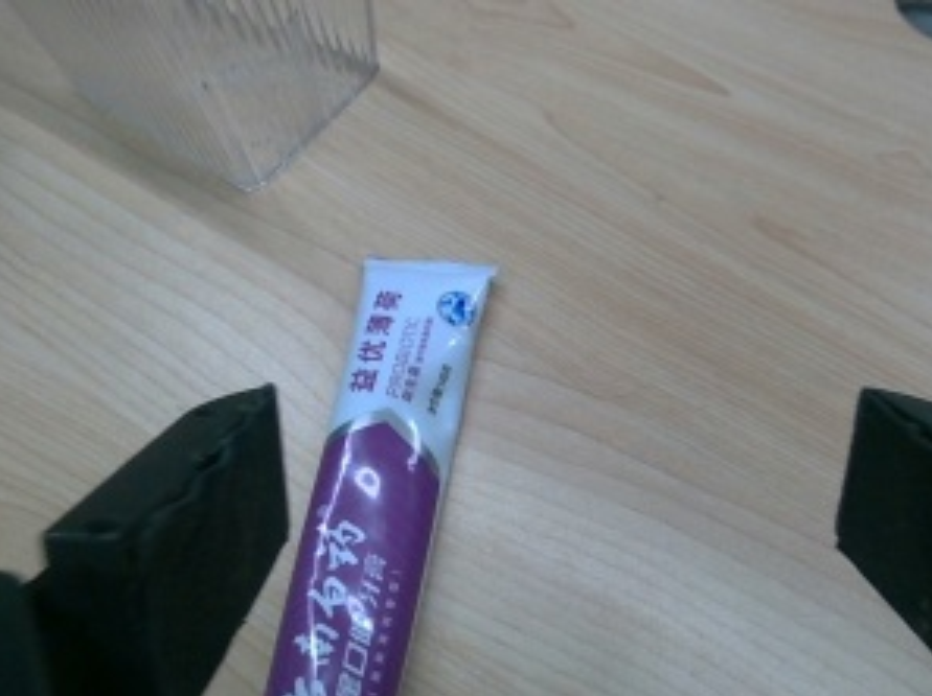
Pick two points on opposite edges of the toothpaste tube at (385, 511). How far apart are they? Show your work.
True size ~ 3.4 cm
Edges: (313, 495), (436, 523)
Size in the image = sqrt((436 - 313)**2 + (523 - 495)**2) = 126 px
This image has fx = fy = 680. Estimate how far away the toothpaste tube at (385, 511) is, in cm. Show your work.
Distance = focal length * true size / size in the image = 680 * 3.4 / 126 = 18.3 cm
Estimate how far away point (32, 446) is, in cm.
21.1
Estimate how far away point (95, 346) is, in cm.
22.6
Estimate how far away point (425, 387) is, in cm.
20.5
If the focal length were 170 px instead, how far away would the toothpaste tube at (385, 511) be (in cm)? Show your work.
Distance = focal length * true size / size in the image = 170 * 3.4 / 126 = 4.6 cm
